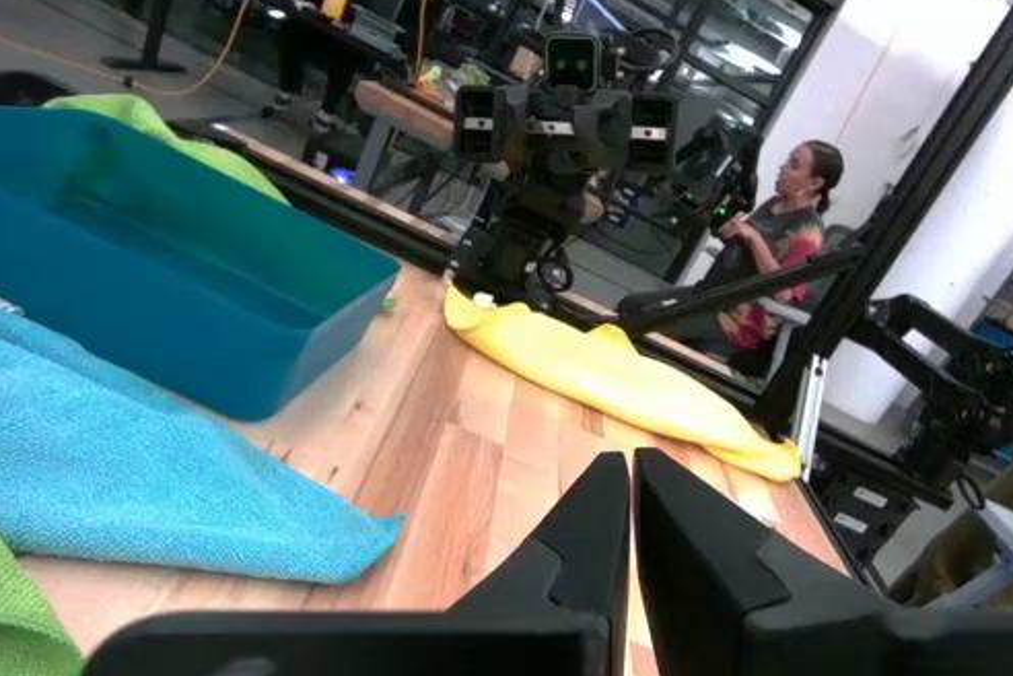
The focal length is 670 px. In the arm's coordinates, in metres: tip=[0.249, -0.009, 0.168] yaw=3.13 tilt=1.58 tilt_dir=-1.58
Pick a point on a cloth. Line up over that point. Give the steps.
Cloth: pixel (112, 479)
Where the gripper would land: below the image
Offset right in the image ≈ -0.139 m
Offset up in the image ≈ 0.146 m
Image right, in the arm's axes = (cos(yaw), sin(yaw)) = (cos(3.13), sin(3.13)) = (-1.000, 0.012)
Image up, in the arm's axes = (-sin(yaw), cos(yaw)) = (-0.012, -1.000)
Move = offset right × image right + offset up × image up = -0.139 × (-1.000, 0.012) + 0.146 × (-0.012, -1.000) = (0.137, -0.148) m
Goal = tip + move = (0.249, -0.009) + (0.137, -0.148) = (0.386, -0.157) m
Distance to move = √(0.137² + (-0.148)²) = 0.202 m
Already lined up (within 0.02 m)? 0.202 ≥ 0.02, so no
